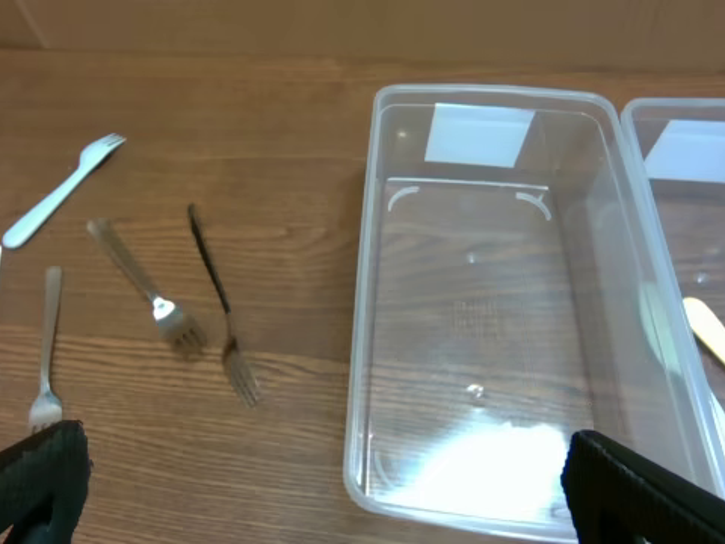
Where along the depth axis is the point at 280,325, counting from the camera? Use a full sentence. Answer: In this image, the depth of the point at 280,325 is roughly 390mm.
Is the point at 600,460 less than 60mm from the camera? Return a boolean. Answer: False
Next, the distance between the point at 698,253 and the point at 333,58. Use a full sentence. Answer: A string stretched from the point at 698,253 to the point at 333,58 would measure 422mm.
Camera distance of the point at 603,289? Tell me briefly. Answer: The point at 603,289 lies at roughly 393mm from the camera.
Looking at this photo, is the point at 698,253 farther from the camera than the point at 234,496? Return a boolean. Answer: True
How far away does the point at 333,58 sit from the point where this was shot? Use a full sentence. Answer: The distance between the camera and the point at 333,58 comes out to 575mm.
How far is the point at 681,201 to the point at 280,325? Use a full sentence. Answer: distance from the point at 681,201 to the point at 280,325 is roughly 380mm
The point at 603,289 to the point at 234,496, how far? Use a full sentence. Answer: The straight-line distance between the point at 603,289 and the point at 234,496 is 313mm.
